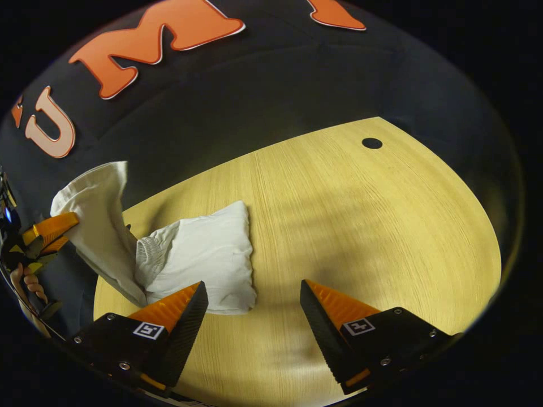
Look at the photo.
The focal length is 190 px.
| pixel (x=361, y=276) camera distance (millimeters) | 221 |
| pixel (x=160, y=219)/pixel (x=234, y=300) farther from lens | pixel (x=160, y=219) |
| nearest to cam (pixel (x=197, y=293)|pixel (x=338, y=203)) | pixel (x=197, y=293) |
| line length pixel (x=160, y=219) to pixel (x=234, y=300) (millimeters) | 433 |
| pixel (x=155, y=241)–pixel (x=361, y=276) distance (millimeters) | 384 |
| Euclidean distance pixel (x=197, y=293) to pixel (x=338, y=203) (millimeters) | 282 |
